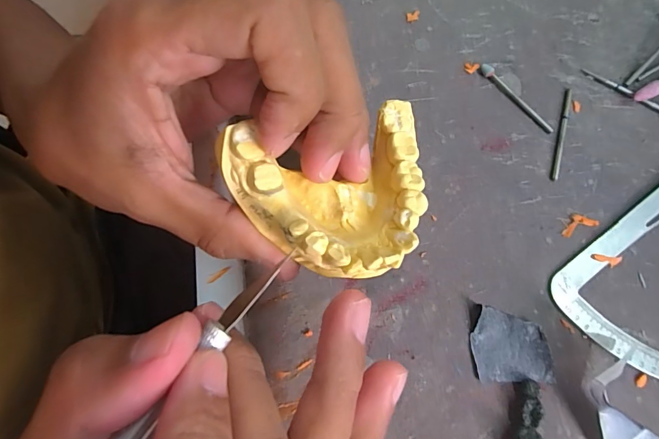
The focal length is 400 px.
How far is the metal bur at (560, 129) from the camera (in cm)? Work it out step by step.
Edge pixels: (570, 89), (552, 181)
Physical size ≈ 4.1 cm
Size in the image = √((570 - 552)² + (181 - 89)²) = 94 px
Distance from the camera = focal length · physical size / size in the image = 400 · 4.1 / 94 = 17.4 cm
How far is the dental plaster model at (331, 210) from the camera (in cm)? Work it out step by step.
Edge pixels: (222, 180), (423, 180)
Physical size ≈ 6.3 cm
Size in the image = 423 - 222 = 201 px
Distance from the camera = focal length · physical size / size in the image = 400 · 6.3 / 201 = 12.5 cm
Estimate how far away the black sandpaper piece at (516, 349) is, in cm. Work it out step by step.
Edge pixels: (469, 346), (549, 346)
Physical size ≈ 3.0 cm
Size in the image = 549 - 469 = 80 px
Distance from the camera = focal length · physical size / size in the image = 400 · 3.0 / 80 = 15.0 cm
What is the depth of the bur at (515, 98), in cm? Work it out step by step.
Edge pixels: (480, 65), (553, 130)
Physical size ≈ 4.4 cm
Size in the image = √((553 - 480)² + (130 - 65)²) = 98 px
Distance from the camera = focal length · physical size / size in the image = 400 · 4.4 / 98 = 18.0 cm
